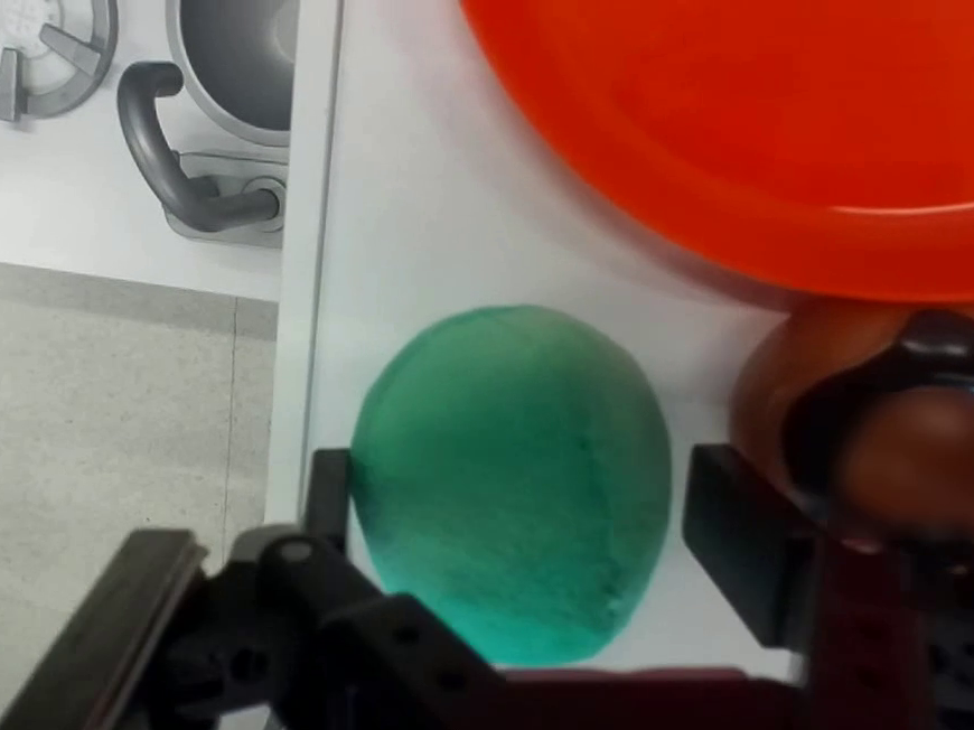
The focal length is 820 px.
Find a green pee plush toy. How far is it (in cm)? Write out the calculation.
Position in the image: (512, 438)
Edge pixels: (380, 377), (651, 573)
Span in pixels = √((651 − 380)² + (573 − 377)²) = 334 px
Actual span ≈ 6.0 cm
Distance = focal length × actual span / span in pixels = 820 × 6.0 / 334 = 14.7 cm
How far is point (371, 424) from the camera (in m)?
0.154
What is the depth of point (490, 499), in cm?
14.5
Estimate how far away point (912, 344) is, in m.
0.146
